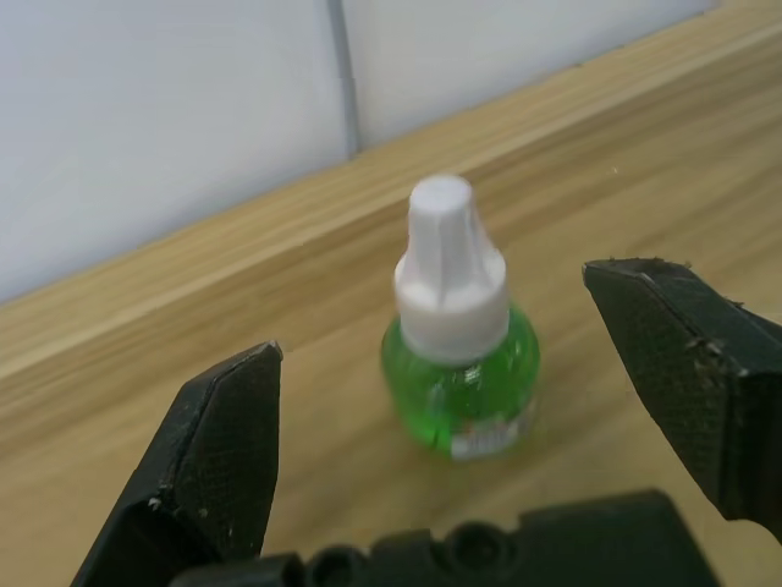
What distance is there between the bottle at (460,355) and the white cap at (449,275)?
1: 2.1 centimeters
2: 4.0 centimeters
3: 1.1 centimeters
1
